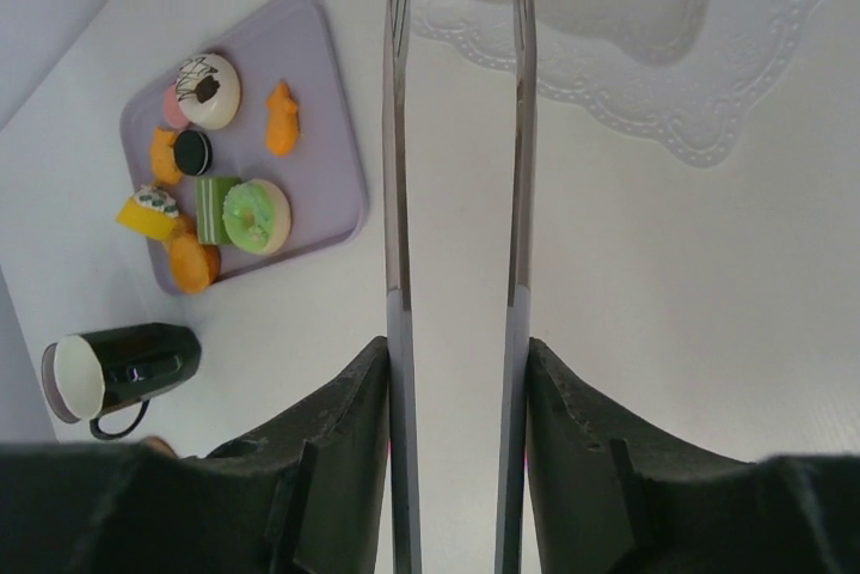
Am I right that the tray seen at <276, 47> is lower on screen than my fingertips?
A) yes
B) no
B

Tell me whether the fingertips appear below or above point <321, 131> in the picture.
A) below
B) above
A

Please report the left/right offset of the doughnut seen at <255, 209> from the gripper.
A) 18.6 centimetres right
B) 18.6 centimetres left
B

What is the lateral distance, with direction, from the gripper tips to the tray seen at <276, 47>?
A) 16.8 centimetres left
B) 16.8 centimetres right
A

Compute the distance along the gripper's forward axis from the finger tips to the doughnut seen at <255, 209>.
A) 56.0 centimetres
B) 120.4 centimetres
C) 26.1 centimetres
C

